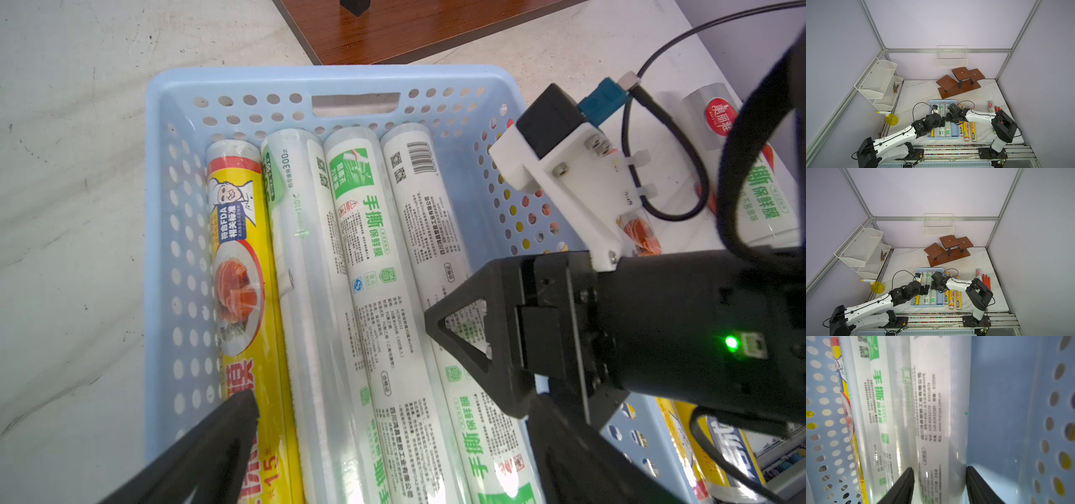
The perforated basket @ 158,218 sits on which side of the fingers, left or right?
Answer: left
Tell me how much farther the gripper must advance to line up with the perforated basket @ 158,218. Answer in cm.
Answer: 7.4
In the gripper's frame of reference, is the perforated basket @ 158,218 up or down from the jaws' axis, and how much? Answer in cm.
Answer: 3.5 up
